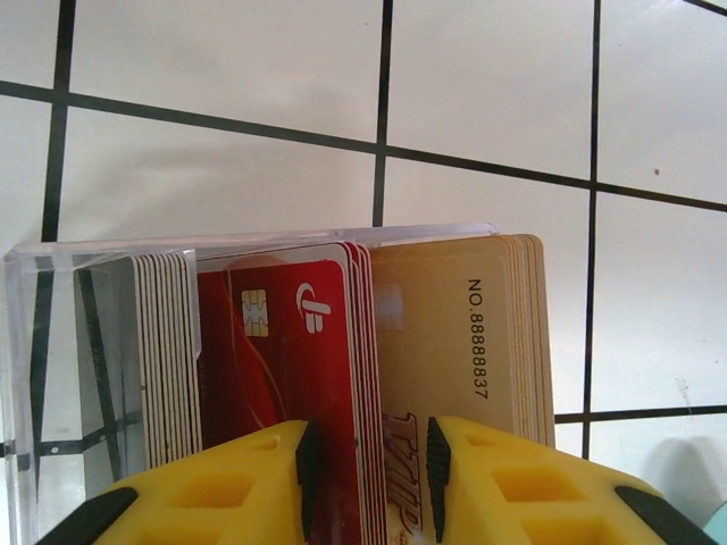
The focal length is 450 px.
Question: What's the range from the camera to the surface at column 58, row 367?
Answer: 5.0 inches

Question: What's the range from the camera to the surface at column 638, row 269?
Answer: 8.0 inches

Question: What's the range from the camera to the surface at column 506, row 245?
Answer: 3.4 inches

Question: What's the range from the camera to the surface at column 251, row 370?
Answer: 3.9 inches

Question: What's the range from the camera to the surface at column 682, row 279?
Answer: 8.3 inches

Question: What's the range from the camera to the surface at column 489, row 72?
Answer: 7.0 inches

